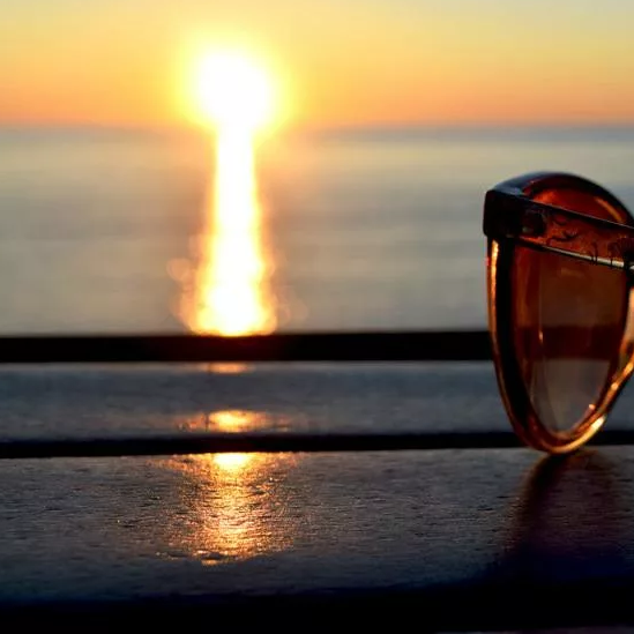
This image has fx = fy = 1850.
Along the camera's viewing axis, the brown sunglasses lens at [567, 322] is 368 mm out.
